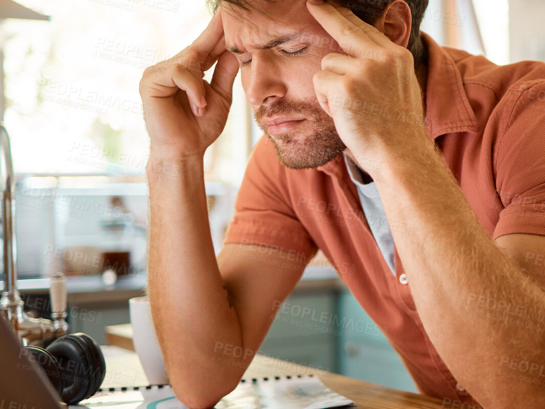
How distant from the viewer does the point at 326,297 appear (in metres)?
3.23

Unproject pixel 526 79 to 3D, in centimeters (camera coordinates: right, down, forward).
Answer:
(38, -19, 109)

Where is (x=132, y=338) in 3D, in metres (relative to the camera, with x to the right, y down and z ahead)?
(-0.29, 0.28, 1.57)

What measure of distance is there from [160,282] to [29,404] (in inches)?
22.3

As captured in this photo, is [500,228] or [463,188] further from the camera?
[463,188]

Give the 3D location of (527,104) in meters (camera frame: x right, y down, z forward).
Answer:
(0.36, -0.14, 1.04)

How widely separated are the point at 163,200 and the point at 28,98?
2876 millimetres

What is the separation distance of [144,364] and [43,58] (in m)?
2.95

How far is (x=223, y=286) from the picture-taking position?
123cm

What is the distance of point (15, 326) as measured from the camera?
1.23m

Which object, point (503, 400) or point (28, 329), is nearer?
point (503, 400)

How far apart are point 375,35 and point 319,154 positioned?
0.79 feet

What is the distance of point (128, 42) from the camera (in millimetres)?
3981

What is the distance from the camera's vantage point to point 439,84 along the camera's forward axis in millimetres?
1183

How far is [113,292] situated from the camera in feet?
9.19

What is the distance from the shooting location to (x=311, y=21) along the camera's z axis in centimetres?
109

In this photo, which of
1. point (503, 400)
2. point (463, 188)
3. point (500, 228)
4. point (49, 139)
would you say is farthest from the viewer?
point (49, 139)

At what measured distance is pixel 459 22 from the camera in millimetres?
4090

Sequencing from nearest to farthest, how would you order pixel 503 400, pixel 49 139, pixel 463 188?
1. pixel 503 400
2. pixel 463 188
3. pixel 49 139

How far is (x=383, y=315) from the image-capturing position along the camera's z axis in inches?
50.8

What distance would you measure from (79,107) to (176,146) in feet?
9.18

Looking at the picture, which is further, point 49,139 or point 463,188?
point 49,139

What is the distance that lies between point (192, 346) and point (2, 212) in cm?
55
